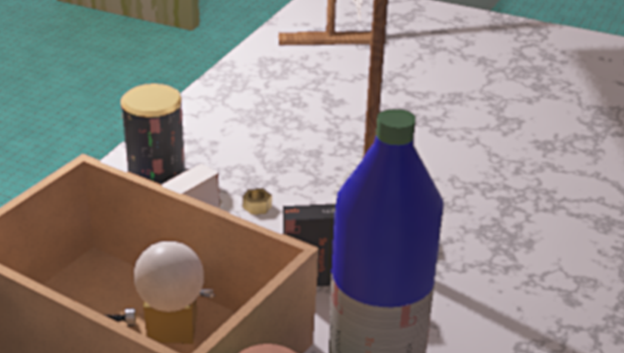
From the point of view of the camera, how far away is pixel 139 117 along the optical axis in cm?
124.8

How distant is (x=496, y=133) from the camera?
1438 mm

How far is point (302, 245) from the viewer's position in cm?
101.8

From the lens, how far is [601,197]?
1.318 meters

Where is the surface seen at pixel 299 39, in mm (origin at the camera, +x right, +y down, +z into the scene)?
(-20, -209, 1639)

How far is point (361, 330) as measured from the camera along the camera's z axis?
2.988ft

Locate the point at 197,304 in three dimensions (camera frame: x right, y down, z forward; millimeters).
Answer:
(-121, 136, 1119)

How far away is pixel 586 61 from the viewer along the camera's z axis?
5.309ft

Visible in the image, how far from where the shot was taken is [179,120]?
1.276m

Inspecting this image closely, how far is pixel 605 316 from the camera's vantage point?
1132 millimetres

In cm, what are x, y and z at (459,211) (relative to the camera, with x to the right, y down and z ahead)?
(17.3, 4.2, 128.4)

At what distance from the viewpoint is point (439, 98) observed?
1516 millimetres
